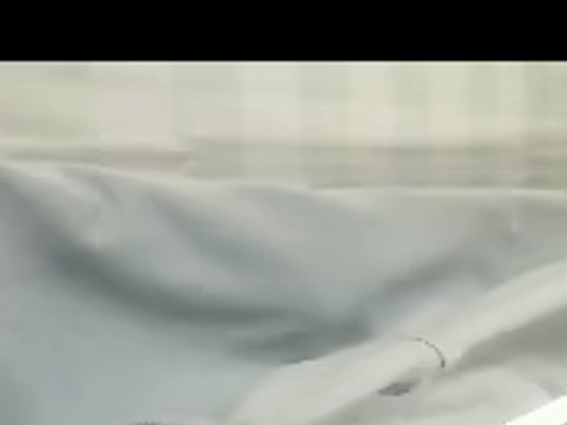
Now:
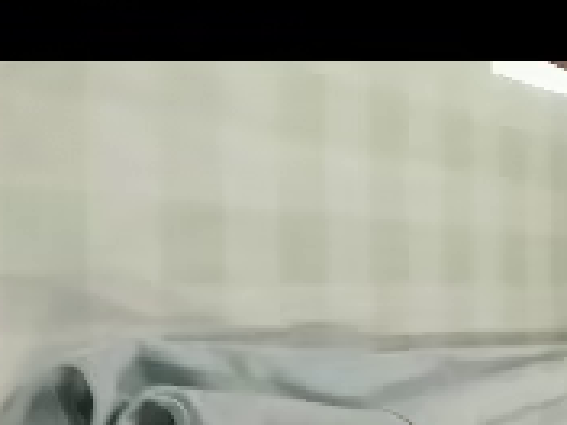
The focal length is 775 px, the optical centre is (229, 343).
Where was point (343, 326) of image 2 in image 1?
[262, 157]
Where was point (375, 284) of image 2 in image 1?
[305, 107]
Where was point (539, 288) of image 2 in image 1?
[510, 127]
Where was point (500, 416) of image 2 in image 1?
[458, 276]
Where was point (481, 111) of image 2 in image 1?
out of view
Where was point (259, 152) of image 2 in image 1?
out of view
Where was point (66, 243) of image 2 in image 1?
out of view
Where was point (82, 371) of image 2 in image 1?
out of view
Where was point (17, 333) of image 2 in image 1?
out of view
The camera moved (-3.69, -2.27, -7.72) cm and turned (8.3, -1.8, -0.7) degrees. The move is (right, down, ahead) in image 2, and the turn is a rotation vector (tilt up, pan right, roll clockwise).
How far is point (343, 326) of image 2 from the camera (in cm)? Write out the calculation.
Match in image 1: (262, 157)
Lens distortion: small
Corrected for the turn = (262, 157) rotated by (-8.3, 1.8, 0.7) degrees = (287, 273)
Disparity in x = 287 - 343 = -56 px
Pixels from centre = 287 - 229 = 58 px
Depth = (focal length * move right - pixels from centre * move ahead) / disparity = (775 * (-3.69) - 58 * (-7.72)) / (-56) = (-2859.75 - (-447.76)) / (-56) = -2411.99 / (-56) = 43.1 cm
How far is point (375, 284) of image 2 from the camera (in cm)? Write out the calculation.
Match in image 1: (305, 107)
Lens distortion: small
Corrected for the turn = (305, 107) rotated by (-8.3, 1.8, 0.7) degrees = (329, 226)
Disparity in y = 226 - 284 = -58 px
Pixels from centre = 226 - 343 = -117 px
Depth = (focal length * move down - pixels from centre * move ahead) / disparity = (775 * (-2.27) - (-117) * (-7.72)) / (-58) = (-1759.25 - 903.24) / (-58) = -2662.49 / (-58) = 45.9 cm
